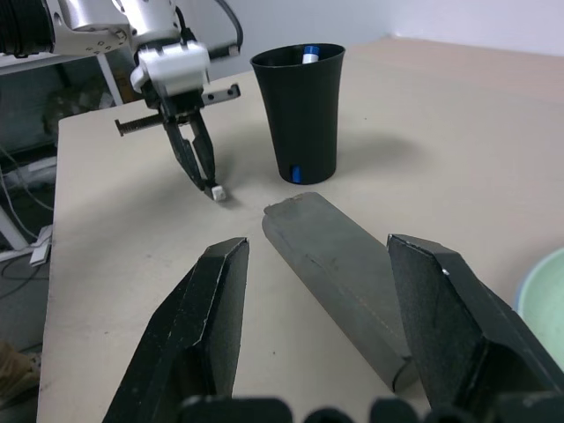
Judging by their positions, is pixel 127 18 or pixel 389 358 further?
pixel 127 18

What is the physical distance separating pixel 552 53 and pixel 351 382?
0.670 meters

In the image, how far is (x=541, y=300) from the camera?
0.601ft

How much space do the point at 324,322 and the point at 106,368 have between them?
134mm

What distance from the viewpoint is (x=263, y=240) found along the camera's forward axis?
28.0cm

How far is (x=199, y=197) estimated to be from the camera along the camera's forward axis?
13.30 inches

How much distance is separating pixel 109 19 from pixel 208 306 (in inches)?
11.55

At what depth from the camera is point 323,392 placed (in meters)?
0.177

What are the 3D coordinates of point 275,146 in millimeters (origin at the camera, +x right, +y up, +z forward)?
(0, 61, 325)

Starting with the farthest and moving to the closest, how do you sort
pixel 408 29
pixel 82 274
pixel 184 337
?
pixel 408 29, pixel 82 274, pixel 184 337

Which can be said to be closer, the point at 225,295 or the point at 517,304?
the point at 225,295

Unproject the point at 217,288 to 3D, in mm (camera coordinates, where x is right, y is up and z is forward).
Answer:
(-12, -16, 71)

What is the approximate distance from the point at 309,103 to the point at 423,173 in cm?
13.1

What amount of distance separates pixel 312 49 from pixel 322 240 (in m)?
0.193

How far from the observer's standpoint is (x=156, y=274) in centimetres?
26.2

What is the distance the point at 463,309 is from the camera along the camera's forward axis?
0.064m

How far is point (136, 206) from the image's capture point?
1.116 feet

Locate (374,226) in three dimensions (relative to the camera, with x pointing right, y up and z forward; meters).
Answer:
(0.078, -0.012, 0.271)

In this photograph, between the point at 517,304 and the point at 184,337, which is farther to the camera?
the point at 517,304

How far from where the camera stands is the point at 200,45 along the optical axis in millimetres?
280

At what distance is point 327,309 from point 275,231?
66 mm

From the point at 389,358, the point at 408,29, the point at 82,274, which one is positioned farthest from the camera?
the point at 408,29

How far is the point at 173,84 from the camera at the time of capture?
0.280 metres
